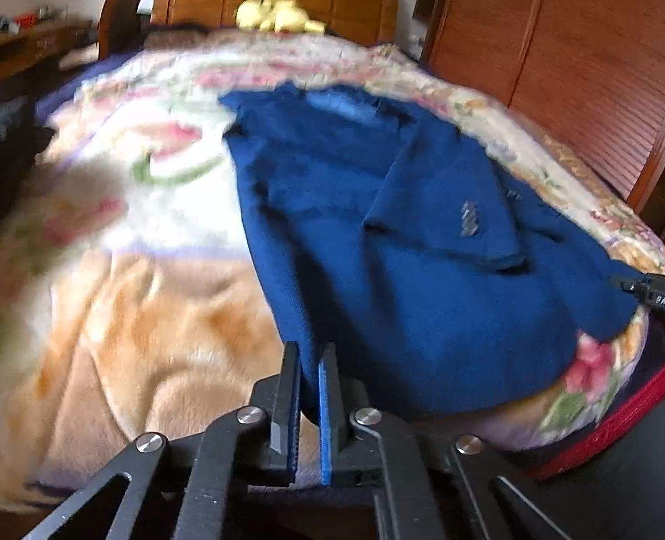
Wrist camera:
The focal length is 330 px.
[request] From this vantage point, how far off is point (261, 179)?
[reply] ~0.291 m
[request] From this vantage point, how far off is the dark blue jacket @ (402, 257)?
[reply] ~0.239 m
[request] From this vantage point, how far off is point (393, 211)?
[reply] ~0.277 m
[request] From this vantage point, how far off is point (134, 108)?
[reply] ~0.441 m
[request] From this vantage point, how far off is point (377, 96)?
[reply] ~0.603 m
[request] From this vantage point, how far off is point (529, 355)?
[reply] ~0.184 m
